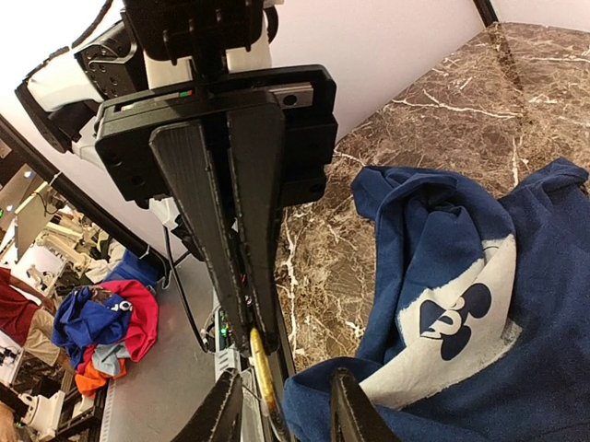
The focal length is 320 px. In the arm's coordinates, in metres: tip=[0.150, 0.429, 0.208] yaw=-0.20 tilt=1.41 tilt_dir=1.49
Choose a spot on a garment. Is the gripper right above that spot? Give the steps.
Garment: at (445, 378)
Where the gripper would land: (288, 381)
Offset right in the image ~ 0.031 m
Offset up in the image ~ 0.037 m
Image right, in the arm's axes = (cos(yaw), sin(yaw)) = (cos(-0.20), sin(-0.20)) = (0.980, -0.199)
Image up, in the arm's axes = (-sin(yaw), cos(yaw)) = (0.199, 0.980)
Move = offset right * image right + offset up * image up = 0.031 * (0.980, -0.199) + 0.037 * (0.199, 0.980) = (0.038, 0.030) m
Target = tip + move = (0.150, 0.429) + (0.038, 0.030) = (0.188, 0.459) m
Length of the move = sqrt(0.038**2 + 0.030**2) = 0.048 m
Lined up (within 0.02 m)? 0.048 >= 0.02, so no
